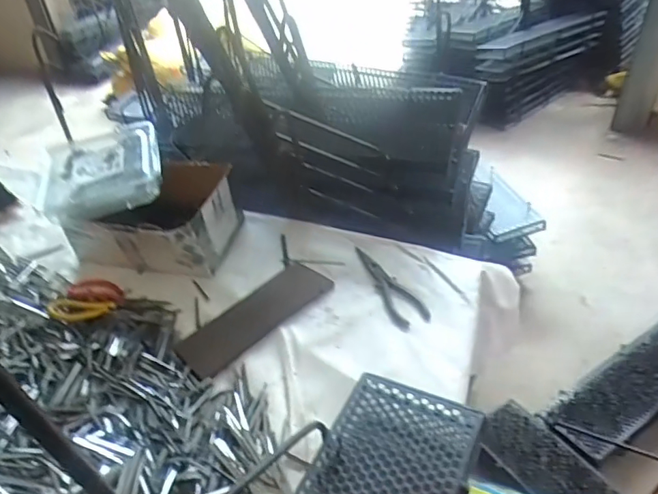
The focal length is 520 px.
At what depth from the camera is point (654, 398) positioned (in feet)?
3.81

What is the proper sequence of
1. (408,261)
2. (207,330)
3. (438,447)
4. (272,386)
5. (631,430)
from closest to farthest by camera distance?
(438,447) < (272,386) < (207,330) < (408,261) < (631,430)

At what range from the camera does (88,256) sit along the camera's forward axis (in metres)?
0.93

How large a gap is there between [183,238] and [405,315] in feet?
1.21

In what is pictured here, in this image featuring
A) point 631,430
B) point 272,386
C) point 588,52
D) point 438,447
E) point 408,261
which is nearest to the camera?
point 438,447

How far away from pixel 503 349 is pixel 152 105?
4.347 ft

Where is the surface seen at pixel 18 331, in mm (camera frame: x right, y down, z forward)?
(-475, 129, 764)

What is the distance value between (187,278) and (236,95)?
1.057 feet

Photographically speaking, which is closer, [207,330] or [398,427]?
[398,427]

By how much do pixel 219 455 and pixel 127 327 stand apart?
0.28 metres

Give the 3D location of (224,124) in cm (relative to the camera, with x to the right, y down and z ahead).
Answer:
(-19.8, -23.1, 96.9)

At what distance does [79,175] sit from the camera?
2.887 ft

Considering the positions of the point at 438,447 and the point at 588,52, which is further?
the point at 588,52

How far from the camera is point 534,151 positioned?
2074mm

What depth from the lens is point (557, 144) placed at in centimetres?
214.8

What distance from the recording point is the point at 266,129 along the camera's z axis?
837 mm

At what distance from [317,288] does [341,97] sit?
0.38m

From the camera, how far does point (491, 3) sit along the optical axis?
2.62 m

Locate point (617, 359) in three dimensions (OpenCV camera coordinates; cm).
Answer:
(68.6, 26.9, 128.0)

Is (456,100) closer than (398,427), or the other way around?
(398,427)

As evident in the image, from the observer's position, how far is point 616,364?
1.26 meters

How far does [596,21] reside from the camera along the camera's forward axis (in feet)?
7.71

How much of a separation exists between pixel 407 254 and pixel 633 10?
216.1 cm
